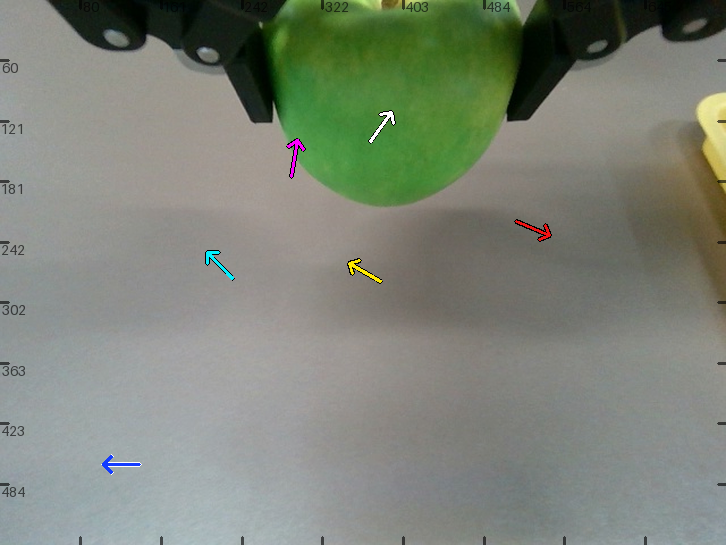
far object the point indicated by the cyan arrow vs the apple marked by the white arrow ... the point indicated by the cyan arrow
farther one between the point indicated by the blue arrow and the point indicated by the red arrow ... the point indicated by the red arrow
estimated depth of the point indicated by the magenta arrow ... 5.4 inches
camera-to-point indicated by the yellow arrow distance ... 11.1 inches
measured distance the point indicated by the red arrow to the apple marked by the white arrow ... 8.7 inches
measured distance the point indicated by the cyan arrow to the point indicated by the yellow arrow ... 3.6 inches
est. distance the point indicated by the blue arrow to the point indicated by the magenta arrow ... 7.4 inches
